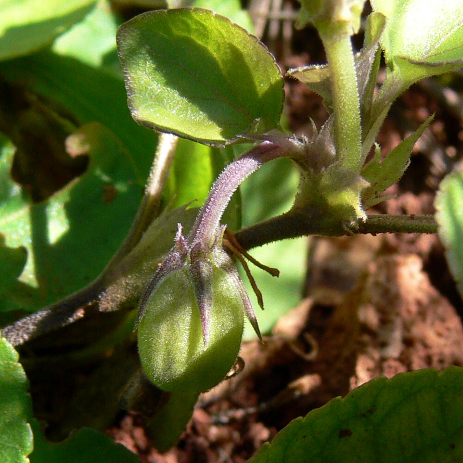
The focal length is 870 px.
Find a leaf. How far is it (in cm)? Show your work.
Location: (199, 76)
Edge pixels: (117, 39), (281, 111)
Size in the image = √((281 - 117)² + (111 - 39)²) = 179 px
Physical size ≈ 1.0 cm
Distance = focal length · physical size / size in the image = 870 · 1.0 / 179 = 4.9 cm
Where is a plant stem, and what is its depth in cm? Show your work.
Location: (309, 227)
Edge pixels: (236, 233), (436, 223)
Size in the image = √((436 - 236)² + (233 - 223)²) = 200 px
Physical size ≈ 1.2 cm
Distance = focal length · physical size / size in the image = 870 · 1.2 / 200 = 5.2 cm
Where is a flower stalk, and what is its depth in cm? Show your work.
Location: (211, 242)
Edge pixels: (138, 324), (263, 142)
Size in the image = √((263 - 138)² + (324 - 142)²) = 221 px
Physical size ≈ 1.2 cm
Distance = focal length · physical size / size in the image = 870 · 1.2 / 221 = 4.7 cm
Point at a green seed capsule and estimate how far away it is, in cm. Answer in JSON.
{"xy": [185, 333], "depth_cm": 4.7}
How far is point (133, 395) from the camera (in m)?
0.054
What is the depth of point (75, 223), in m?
0.069
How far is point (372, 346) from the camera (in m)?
0.072
